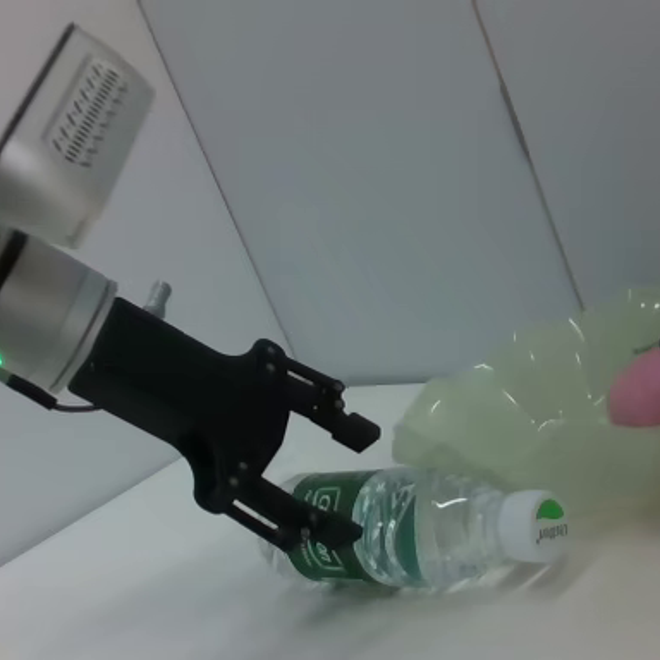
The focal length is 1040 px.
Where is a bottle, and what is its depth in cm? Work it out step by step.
Pixel: (440, 531)
Edge pixels: (413, 586), (418, 469)
Size in pixels = √((418 − 413)² + (586 − 469)²) = 117 px
Actual size ≈ 5.6 cm
Distance from the camera = focal length × actual size / size in pixels = 1040 × 5.6 / 117 = 49.8 cm
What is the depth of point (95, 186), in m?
0.379
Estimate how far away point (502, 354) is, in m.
0.659
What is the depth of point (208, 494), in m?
0.452
